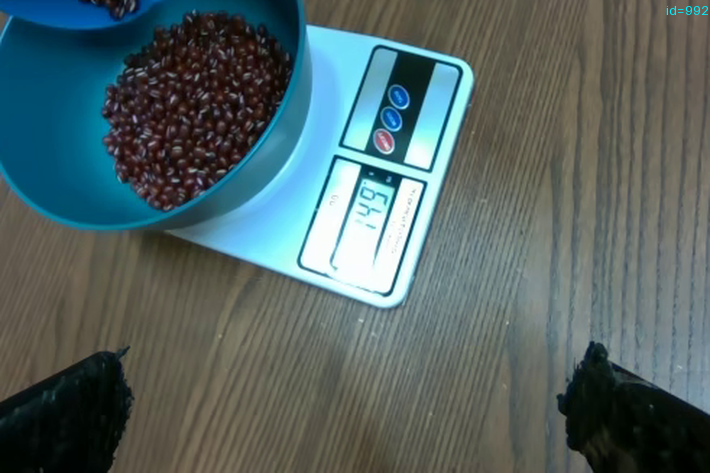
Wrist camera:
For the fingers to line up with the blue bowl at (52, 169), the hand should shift 0.16 m to the left.
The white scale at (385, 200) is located 0.18 m from the end effector's fingertips.
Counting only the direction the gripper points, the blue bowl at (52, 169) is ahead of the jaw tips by 0.16 m.
